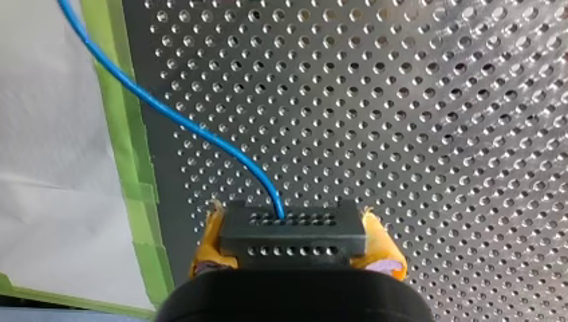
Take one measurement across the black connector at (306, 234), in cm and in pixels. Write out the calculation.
True span ≈ 4.1 cm
Opposite edges: (220, 234), (365, 234)
Span in the image = 365 - 220 = 145 px
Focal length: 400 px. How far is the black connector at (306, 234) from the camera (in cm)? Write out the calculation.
Distance = focal length · true span / span in the image = 400 · 4.1 / 145 = 11.3 cm
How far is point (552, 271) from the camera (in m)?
0.39
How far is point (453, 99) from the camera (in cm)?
32.4
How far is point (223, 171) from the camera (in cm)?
41.4
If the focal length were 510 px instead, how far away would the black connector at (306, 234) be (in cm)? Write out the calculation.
Distance = focal length · true span / span in the image = 510 · 4.1 / 145 = 14.4 cm
